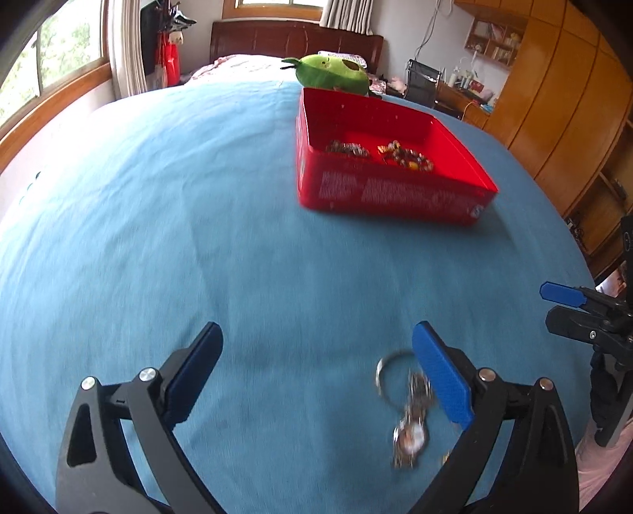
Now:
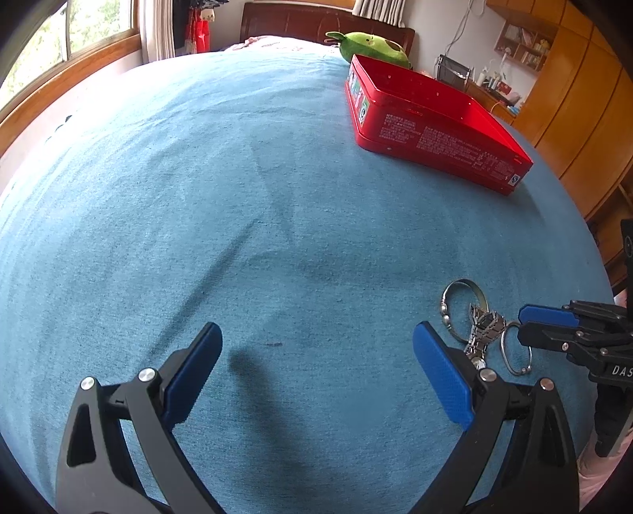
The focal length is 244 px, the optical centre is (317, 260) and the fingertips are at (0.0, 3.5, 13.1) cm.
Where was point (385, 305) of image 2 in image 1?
[318, 385]
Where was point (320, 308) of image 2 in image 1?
[256, 394]
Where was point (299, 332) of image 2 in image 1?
[240, 414]
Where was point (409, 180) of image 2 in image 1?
[352, 240]
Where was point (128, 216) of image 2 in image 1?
[96, 310]
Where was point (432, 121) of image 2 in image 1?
[375, 172]
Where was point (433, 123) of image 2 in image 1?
[376, 173]
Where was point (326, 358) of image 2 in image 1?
[265, 433]
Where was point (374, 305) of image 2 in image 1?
[306, 386]
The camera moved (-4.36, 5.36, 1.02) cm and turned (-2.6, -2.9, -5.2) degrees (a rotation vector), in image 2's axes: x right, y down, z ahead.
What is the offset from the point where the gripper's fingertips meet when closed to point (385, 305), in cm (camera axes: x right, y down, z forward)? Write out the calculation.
Same point in image 1: (318, 385)
Lens distortion: too large to triangulate
Depth by eye ≈ 14.9 cm
Right of the camera ≈ 4.3 cm
Down from the camera ≈ 2.8 cm
From the fingertips = (right, down, depth) − fingertips = (4.3, 2.8, 14.9) − (0.0, 3.5, 13.1) = (4.3, -0.7, 1.8) cm
Between the fingers? no
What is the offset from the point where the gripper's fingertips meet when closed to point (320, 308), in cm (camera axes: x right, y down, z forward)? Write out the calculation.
Same point in image 1: (256, 394)
Lens distortion: too large to triangulate
Depth by eye ≈ 14.0 cm
Right of the camera = (x − centre x) × depth / focal length = (320 − 317) × 14.0 / 244 = 0.2 cm
Down from the camera = (y − centre y) × depth / focal length = (308 − 260) × 14.0 / 244 = 2.8 cm
From the fingertips = (right, down, depth) − fingertips = (0.2, 2.8, 14.0) − (0.0, 3.5, 13.1) = (0.2, -0.7, 0.9) cm
Between the fingers? maybe
